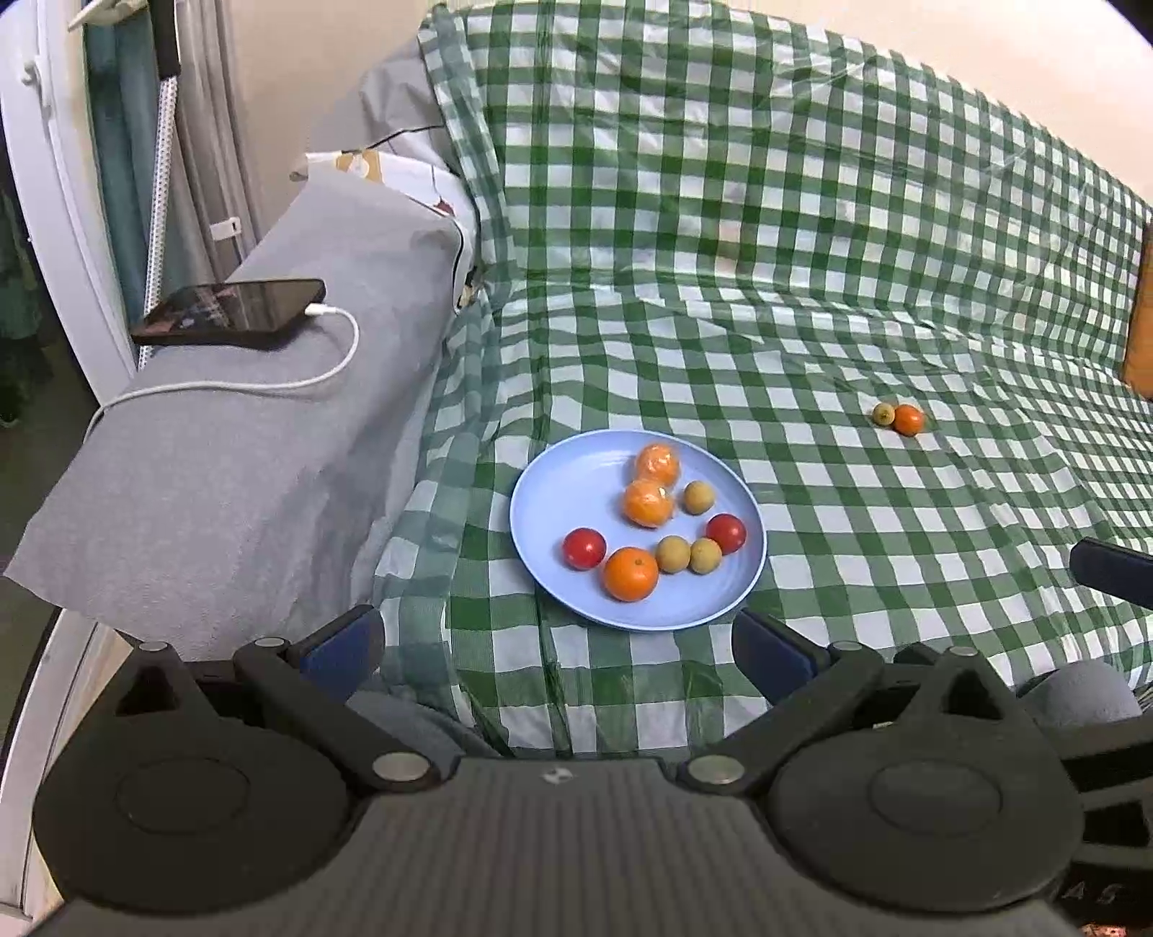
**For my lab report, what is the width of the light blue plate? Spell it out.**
Eight inches

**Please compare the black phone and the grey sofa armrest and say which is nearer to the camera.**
The grey sofa armrest

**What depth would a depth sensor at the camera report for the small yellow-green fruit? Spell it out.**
Twenty-one inches

